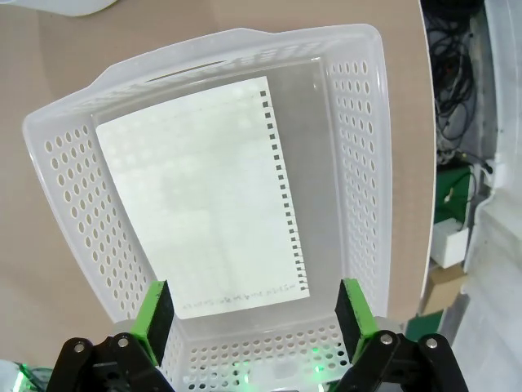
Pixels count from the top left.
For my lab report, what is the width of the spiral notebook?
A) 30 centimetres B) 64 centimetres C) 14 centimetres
C) 14 centimetres
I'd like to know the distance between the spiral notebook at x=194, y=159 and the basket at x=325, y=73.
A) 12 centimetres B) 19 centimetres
A) 12 centimetres
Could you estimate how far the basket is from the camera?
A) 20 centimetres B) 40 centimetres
A) 20 centimetres
